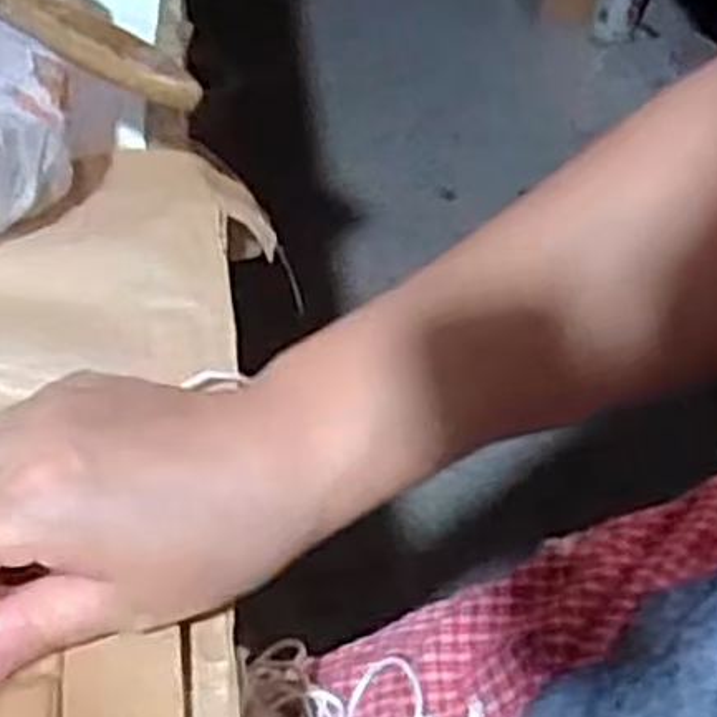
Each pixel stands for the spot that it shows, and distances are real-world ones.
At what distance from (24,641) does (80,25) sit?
0.227 meters

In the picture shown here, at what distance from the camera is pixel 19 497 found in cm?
29.6

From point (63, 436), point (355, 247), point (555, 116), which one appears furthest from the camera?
point (555, 116)

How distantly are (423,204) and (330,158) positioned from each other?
15.8cm

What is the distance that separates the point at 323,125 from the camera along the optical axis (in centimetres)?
174.0

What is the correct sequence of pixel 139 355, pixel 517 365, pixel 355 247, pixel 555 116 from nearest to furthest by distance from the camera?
1. pixel 517 365
2. pixel 139 355
3. pixel 355 247
4. pixel 555 116

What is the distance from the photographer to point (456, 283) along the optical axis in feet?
1.165

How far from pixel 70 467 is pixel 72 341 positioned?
0.123 metres

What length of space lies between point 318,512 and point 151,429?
5.1 centimetres

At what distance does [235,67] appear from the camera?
1.715m

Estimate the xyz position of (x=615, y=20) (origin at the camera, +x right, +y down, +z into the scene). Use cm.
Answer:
(37.5, -49.4, 170.1)

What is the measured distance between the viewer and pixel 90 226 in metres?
0.450

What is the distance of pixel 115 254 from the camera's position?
0.439 meters

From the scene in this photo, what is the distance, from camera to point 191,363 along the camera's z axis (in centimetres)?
41.2

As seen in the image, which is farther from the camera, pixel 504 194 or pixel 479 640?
pixel 504 194

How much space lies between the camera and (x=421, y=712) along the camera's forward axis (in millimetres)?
423

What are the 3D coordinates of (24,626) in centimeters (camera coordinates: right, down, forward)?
(-9.1, 7.3, 31.7)

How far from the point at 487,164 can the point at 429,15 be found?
27.1 centimetres

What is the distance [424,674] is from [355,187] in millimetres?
1321

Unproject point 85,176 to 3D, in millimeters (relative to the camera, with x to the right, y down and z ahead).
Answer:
(-112, -74, 469)

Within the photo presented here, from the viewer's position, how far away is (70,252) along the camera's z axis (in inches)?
17.33

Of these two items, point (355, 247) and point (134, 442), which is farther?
point (355, 247)

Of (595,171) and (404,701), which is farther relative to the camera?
(404,701)
